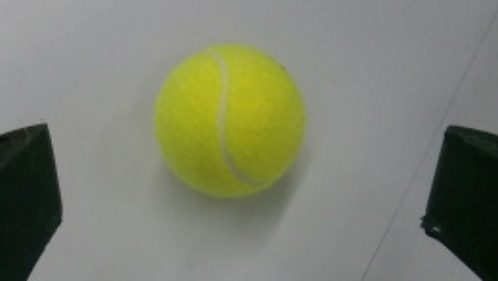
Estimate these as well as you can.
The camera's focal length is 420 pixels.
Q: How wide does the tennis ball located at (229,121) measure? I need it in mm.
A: 61 millimeters
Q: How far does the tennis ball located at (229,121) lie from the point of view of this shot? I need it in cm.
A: 15 centimeters
